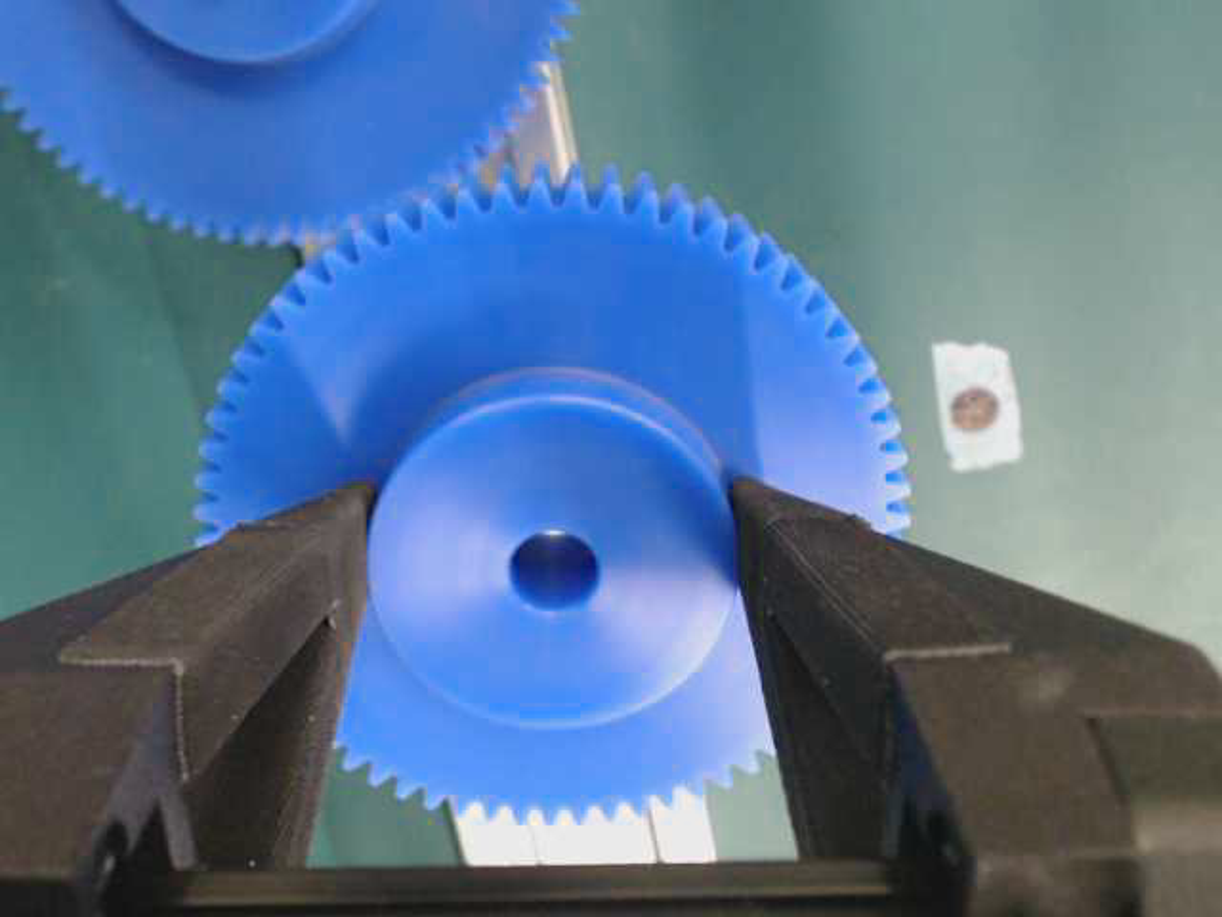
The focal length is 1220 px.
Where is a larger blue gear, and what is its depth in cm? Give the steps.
Location: (554, 367)
Edge pixels: (388, 218), (740, 764)
Size in pixels = √((740 − 388)² + (764 − 218)²) = 650 px
Actual size ≈ 9.2 cm
Distance from the camera = focal length × actual size / size in pixels = 1220 × 9.2 / 650 = 17.3 cm
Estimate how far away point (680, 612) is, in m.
0.155
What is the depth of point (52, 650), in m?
0.102
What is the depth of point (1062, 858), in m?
0.079
